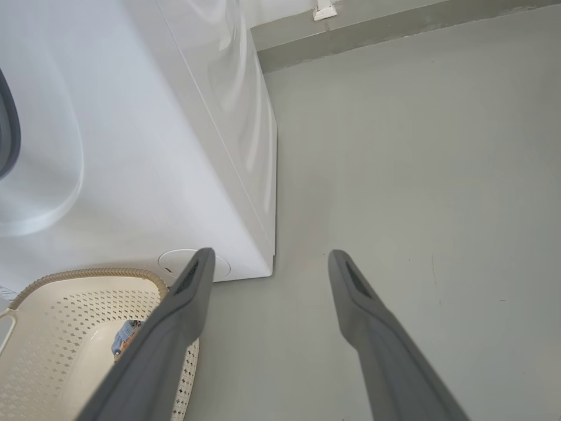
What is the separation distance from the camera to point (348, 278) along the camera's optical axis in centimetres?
9.3

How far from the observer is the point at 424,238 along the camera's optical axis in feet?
1.485

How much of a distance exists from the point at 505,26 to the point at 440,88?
1.060 ft

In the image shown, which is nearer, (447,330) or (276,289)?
(447,330)

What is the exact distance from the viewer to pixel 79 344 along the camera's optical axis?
47.7 cm

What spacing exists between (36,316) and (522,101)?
94.8 centimetres

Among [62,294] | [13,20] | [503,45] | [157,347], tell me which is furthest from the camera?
[503,45]

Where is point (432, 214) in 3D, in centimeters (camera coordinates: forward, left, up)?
(47.5, -24.0, -0.7)

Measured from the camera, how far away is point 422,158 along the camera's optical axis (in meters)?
0.554

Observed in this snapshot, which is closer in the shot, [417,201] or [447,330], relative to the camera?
[447,330]

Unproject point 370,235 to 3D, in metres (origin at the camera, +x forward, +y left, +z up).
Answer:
(0.479, -0.145, -0.041)

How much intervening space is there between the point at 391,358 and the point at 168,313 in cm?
5.6

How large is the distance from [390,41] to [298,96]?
34.6 cm

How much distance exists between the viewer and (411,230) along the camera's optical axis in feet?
1.529

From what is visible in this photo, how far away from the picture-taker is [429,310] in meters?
0.387

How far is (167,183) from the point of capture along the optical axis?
0.976 ft

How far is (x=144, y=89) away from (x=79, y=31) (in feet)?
0.174

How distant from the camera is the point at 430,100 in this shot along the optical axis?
657 millimetres

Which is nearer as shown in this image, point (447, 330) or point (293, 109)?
point (447, 330)

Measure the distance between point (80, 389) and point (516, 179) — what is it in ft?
2.558

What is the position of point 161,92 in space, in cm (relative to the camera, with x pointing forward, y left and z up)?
(22.0, 9.2, 9.2)

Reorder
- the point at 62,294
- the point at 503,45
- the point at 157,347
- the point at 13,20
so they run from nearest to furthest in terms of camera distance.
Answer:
the point at 157,347
the point at 13,20
the point at 62,294
the point at 503,45

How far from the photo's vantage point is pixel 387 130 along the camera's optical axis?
633 mm
